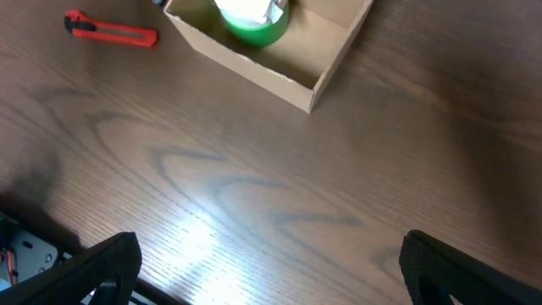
**Question:** where's the box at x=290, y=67 from the tool tip, lateral vertical and depth
I need it in cm.
**Answer:** 2.9 centimetres to the right; 1.9 centimetres up; 32.3 centimetres forward

